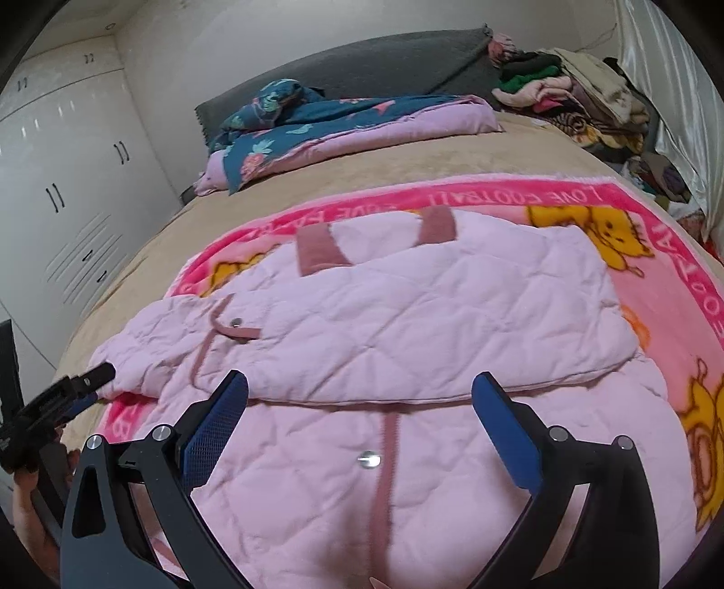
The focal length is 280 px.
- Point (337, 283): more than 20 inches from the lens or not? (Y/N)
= N
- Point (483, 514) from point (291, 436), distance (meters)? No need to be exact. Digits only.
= 0.16
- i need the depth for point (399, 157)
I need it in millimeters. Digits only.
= 817
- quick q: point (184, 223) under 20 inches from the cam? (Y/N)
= N
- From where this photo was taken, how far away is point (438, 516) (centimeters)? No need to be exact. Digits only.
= 13
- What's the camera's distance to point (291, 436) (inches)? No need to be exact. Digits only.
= 8
